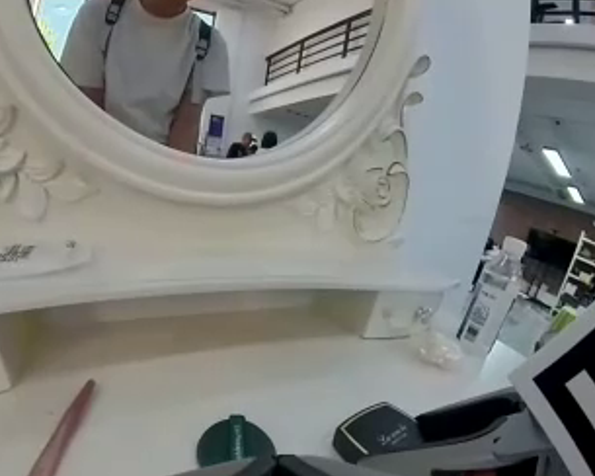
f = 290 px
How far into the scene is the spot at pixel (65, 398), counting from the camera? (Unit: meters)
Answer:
About 0.162 m
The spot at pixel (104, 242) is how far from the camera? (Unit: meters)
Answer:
About 0.269 m
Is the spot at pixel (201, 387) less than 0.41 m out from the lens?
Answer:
Yep
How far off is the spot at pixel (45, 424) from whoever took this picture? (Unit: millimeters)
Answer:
About 134 mm
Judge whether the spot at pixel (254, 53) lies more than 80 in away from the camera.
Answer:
Yep
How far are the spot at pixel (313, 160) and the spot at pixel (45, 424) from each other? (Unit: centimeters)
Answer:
About 37.5 cm
